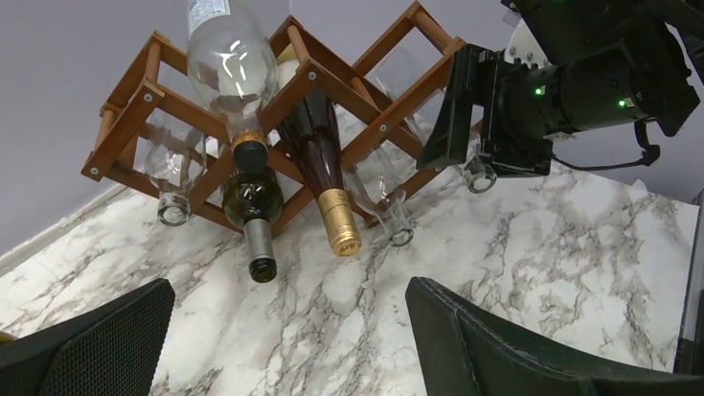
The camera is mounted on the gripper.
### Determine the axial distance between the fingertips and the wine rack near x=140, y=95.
about 261 mm

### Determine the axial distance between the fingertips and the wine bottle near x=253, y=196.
about 257 mm

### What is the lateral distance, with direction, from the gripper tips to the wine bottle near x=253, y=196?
54 mm left

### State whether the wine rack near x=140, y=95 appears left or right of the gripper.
left

